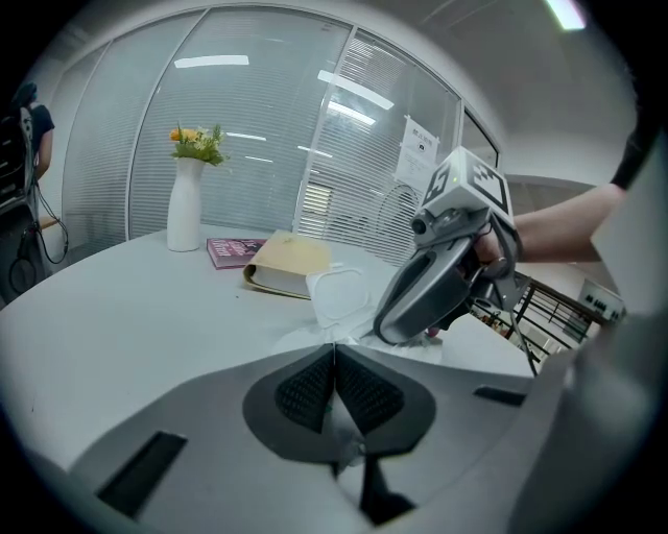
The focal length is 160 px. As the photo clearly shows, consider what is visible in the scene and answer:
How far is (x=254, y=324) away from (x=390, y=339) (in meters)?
0.164

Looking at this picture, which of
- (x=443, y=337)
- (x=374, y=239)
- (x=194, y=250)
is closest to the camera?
(x=443, y=337)

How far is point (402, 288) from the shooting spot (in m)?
0.154

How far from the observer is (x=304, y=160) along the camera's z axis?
743mm

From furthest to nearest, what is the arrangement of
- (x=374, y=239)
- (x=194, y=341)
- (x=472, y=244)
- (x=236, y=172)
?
(x=374, y=239) > (x=236, y=172) > (x=194, y=341) > (x=472, y=244)

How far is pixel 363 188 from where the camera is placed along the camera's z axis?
2.918 ft

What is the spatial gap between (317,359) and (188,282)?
0.281 metres

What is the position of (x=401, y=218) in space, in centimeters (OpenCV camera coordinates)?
(47.3, -35.0, 103.8)

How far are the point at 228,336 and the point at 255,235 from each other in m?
0.628

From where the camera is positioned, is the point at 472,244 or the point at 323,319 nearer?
the point at 472,244

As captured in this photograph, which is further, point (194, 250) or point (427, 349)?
point (194, 250)

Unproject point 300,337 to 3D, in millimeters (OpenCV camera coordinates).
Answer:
(-32, 66, 140)

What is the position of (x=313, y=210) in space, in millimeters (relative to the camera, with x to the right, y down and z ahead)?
(-117, -327, 856)

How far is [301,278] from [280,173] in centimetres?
74.1

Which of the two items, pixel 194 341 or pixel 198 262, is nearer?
pixel 194 341

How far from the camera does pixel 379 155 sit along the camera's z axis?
0.839 metres

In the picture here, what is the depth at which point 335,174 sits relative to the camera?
0.816m

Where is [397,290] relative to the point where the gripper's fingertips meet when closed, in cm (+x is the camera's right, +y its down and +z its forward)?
(5.5, -3.0, 4.1)

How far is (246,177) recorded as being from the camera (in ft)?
2.274

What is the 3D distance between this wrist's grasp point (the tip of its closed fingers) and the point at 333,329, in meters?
0.034

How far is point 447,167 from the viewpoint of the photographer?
130mm

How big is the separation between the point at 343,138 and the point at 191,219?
865 millimetres

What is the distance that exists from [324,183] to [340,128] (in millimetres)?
344

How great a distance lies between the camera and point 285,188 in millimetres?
771

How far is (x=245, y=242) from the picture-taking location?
1.387ft

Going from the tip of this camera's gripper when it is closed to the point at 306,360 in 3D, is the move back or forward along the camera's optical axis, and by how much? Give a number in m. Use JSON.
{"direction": "back", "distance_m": 0.028}

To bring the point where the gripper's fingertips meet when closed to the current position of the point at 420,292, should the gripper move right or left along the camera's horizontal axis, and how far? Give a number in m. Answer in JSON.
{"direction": "right", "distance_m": 0.054}
